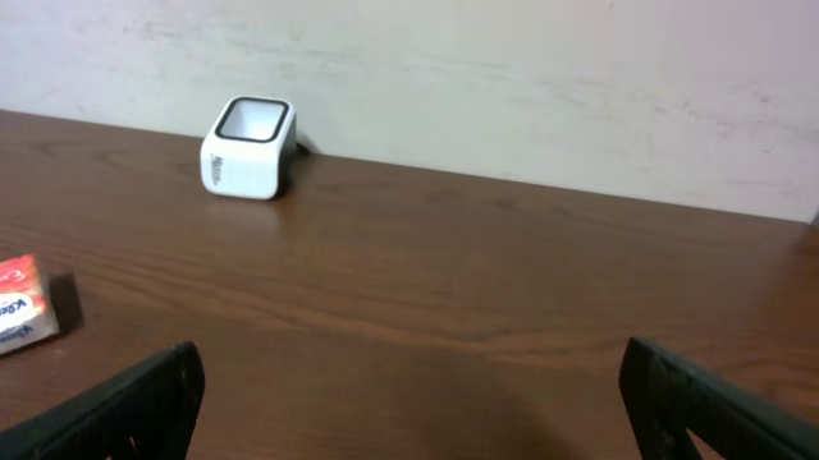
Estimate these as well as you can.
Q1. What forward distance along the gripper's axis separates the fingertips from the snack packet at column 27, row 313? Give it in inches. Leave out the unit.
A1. 5.7

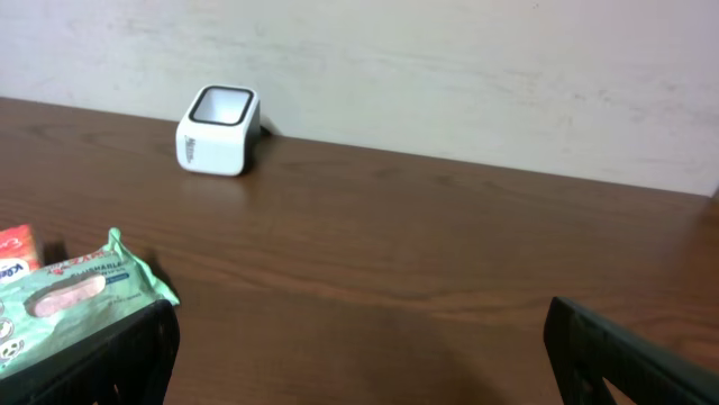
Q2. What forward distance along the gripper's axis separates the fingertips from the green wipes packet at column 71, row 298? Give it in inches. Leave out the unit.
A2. 4.9

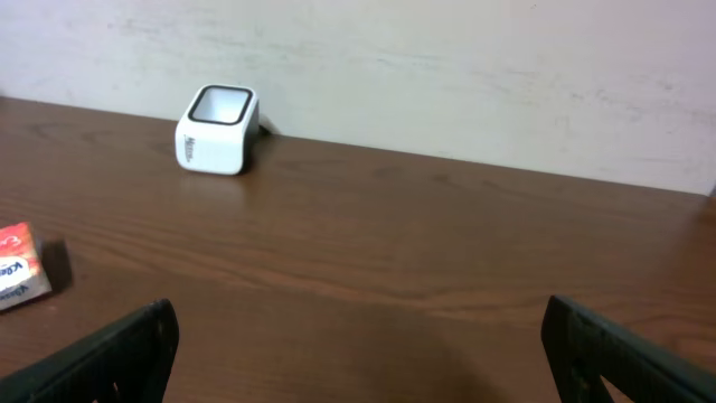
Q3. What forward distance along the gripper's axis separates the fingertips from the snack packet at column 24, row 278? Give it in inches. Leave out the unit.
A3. 5.7

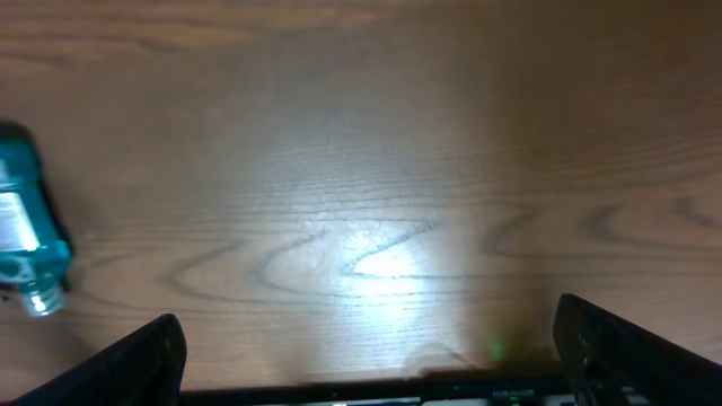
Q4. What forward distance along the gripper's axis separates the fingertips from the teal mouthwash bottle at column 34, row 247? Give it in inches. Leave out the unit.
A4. 8.6

